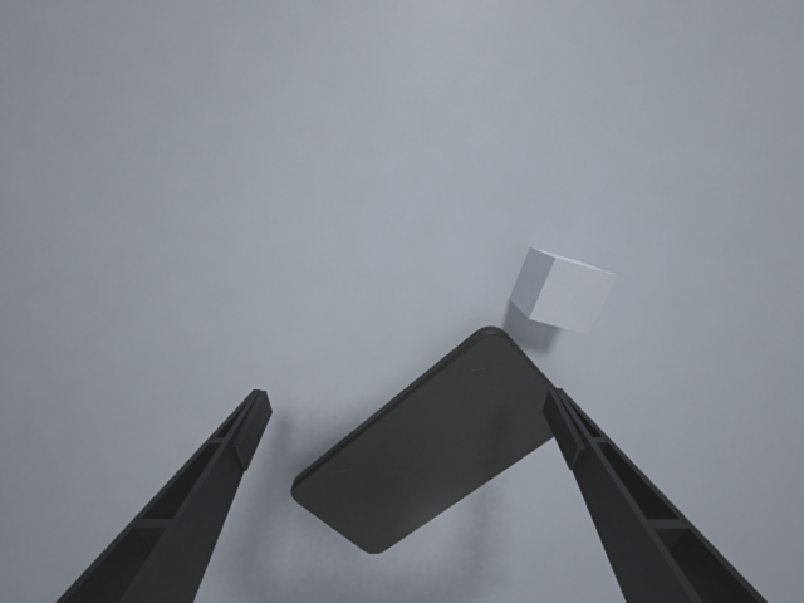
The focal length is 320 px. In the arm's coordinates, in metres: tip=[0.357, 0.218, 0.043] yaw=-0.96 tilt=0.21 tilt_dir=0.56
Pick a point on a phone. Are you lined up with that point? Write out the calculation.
Phone: at (430, 444)
Spot straight below the gripper: (405, 345)
Offset right in the picture ≈ 0.012 m
Offset up in the picture ≈ -0.054 m
Picture right, in the arm's axes = (cos(yaw), sin(yaw)) = (cos(-0.96), sin(-0.96)) = (0.574, -0.819)
Picture up, in the arm's axes = (-sin(yaw), cos(yaw)) = (0.819, 0.574)
Move = offset right × picture right + offset up × picture up = 0.012 × (0.574, -0.819) + (-0.054) × (0.819, 0.574) = (-0.037, -0.041) m
Target = tip + move = (0.357, 0.218) + (-0.037, -0.041) = (0.320, 0.177) m
Length of the move = √((-0.037)² + (-0.041)²) = 0.055 m
Lined up (within 0.02 m)? 0.055 ≥ 0.02, so no
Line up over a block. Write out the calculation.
Block: at (560, 290)
Spot straight below the gripper: (405, 345)
Offset right in the picture ≈ 0.061 m
Offset up in the picture ≈ 0.037 m
Picture right, in the arm's axes = (cos(yaw), sin(yaw)) = (cos(-0.96), sin(-0.96)) = (0.574, -0.819)
Picture up, in the arm's axes = (-sin(yaw), cos(yaw)) = (0.819, 0.574)
Move = offset right × picture right + offset up × picture up = 0.061 × (0.574, -0.819) + 0.037 × (0.819, 0.574) = (0.065, -0.029) m
Target = tip + move = (0.357, 0.218) + (0.065, -0.029) = (0.422, 0.189) m
Length of the move = √(0.065² + (-0.029)²) = 0.071 m
Already lined up (within 0.02 m)? 0.071 ≥ 0.02, so no
